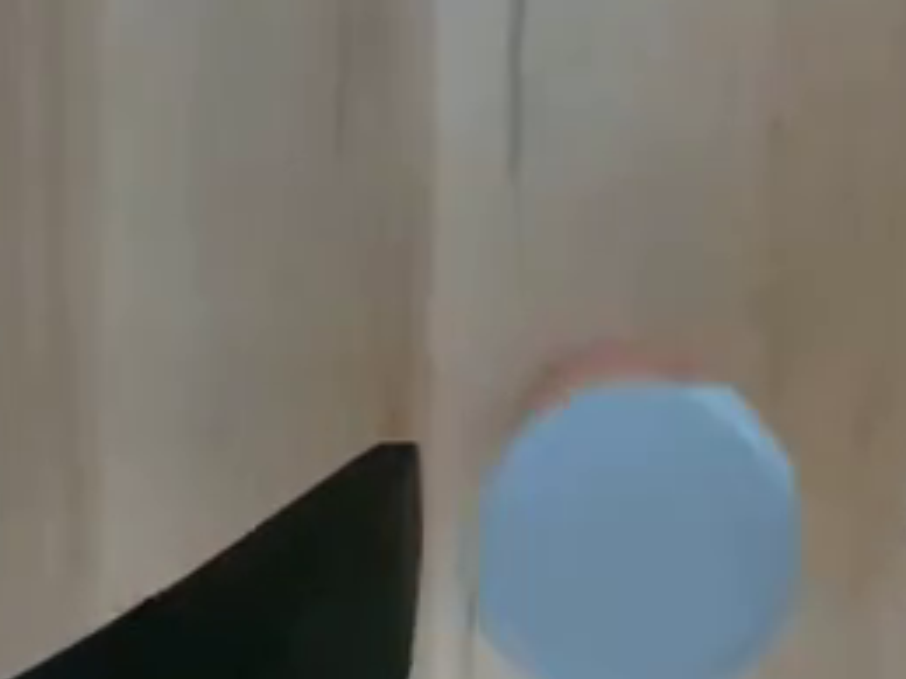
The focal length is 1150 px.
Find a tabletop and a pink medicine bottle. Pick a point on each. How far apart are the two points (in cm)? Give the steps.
Tabletop: pixel (103, 68), depth: about 14.8 cm
Pink medicine bottle: pixel (638, 544), depth: about 8.8 cm
Offset across the image: about 8.3 cm
Depth offset = 14.8 - 8.8 = 6.0 cm
Straight-line distance = sqrt(offset across the image^2 + depth offset^2) = sqrt(8.3^2 + 6.0^2) = 10.2 cm
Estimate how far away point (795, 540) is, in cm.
9.0
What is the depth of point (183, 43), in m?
0.148
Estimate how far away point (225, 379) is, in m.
0.149
